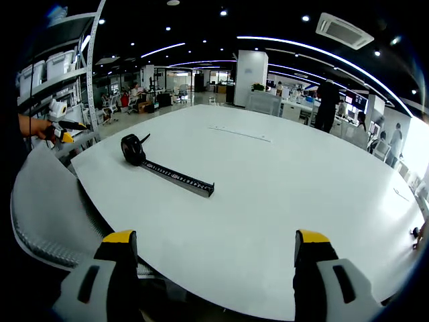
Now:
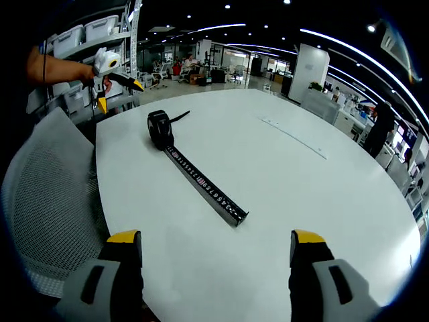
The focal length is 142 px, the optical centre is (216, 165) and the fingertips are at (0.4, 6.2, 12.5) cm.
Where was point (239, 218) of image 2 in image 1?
[210, 190]
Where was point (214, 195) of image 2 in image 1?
[187, 181]
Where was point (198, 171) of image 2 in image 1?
[170, 170]
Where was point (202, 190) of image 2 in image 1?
[178, 181]
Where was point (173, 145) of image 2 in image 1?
[146, 159]
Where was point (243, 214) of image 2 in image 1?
[211, 186]
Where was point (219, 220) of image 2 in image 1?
[195, 196]
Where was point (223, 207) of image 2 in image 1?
[196, 187]
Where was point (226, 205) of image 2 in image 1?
[197, 185]
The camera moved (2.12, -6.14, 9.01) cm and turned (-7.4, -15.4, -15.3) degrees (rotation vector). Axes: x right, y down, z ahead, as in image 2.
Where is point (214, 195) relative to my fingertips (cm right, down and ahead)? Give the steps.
Same point in image 1: (187, 181)
Lens distortion: small
Corrected for the turn = (187, 181) rotated by (7.4, 15.4, 15.3) degrees = (225, 160)
Shift in y = 160 − 195 = -35 px
Pixels from centre = 160 − 165 = -5 px
Depth = (focal length × move down − pixels from centre × move ahead) ÷ shift = (142 × (-6.14) − (-5) × 9.01) ÷ (-35) = (-871.88 − (-45.05)) ÷ (-35) = -826.83 ÷ (-35) = 23.6 cm
Right of the camera = (x − centre x) × depth ÷ focal length = (214 − 216) × 23.6 ÷ 142 = -0.3 cm
Down from the camera = (y − centre y) × depth ÷ focal length = (195 − 165) × 23.6 ÷ 142 = 5.0 cm
From the fingertips = (right, down, depth) − fingertips = (-0.3, 5.0, 23.6) − (0.4, 6.2, 12.5) = (-0.7, -1.2, 11.1) cm
Between the fingers? no
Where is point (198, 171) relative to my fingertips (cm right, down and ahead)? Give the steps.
Same point in image 1: (170, 170)
Lens distortion: small
Corrected for the turn = (170, 170) rotated by (7.4, 15.4, 15.3) degrees = (212, 145)
Shift in y = 145 − 171 = -26 px
Pixels from centre = 145 − 165 = -20 px
Depth = (focal length × move down − pixels from centre × move ahead) ÷ shift = (142 × (-6.14) − (-20) × 9.01) ÷ (-26) = (-871.88 − (-180.2)) ÷ (-26) = -691.68 ÷ (-26) = 26.6 cm
Right of the camera = (x − centre x) × depth ÷ focal length = (198 − 216) × 26.6 ÷ 142 = -3.4 cm
Down from the camera = (y − centre y) × depth ÷ focal length = (171 − 165) × 26.6 ÷ 142 = 1.1 cm
From the fingertips = (right, down, depth) − fingertips = (-3.4, 1.1, 26.6) − (0.4, 6.2, 12.5) = (-3.8, -5.1, 14.1) cm
Between the fingers? no
